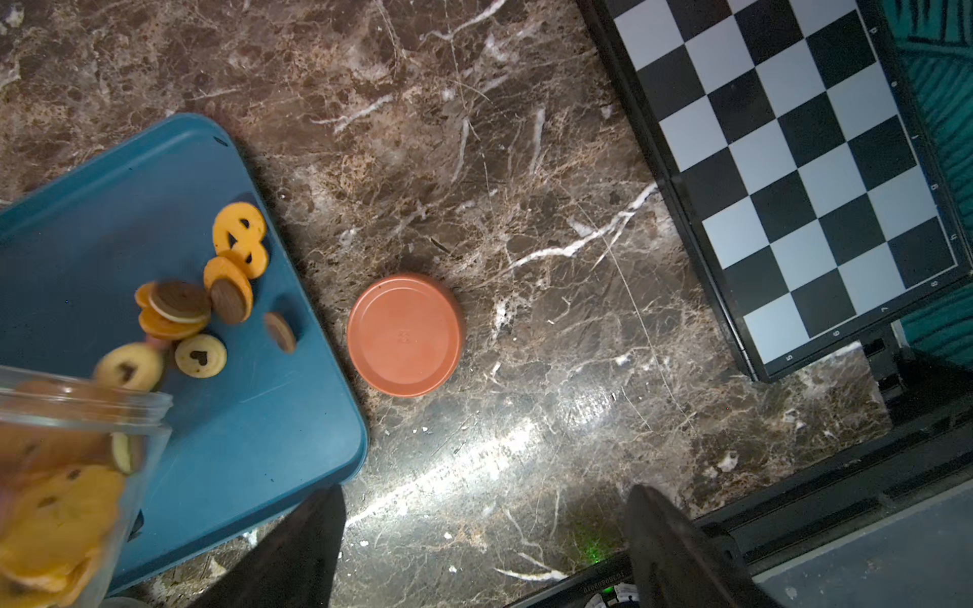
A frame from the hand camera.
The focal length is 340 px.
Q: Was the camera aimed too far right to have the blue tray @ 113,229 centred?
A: Yes
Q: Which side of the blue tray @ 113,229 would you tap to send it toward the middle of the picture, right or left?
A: Left
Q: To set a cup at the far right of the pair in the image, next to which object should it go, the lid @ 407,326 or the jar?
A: The lid
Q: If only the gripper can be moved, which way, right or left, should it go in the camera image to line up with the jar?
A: Left
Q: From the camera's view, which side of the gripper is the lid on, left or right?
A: Left
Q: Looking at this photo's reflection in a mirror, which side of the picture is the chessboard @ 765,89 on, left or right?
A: Left
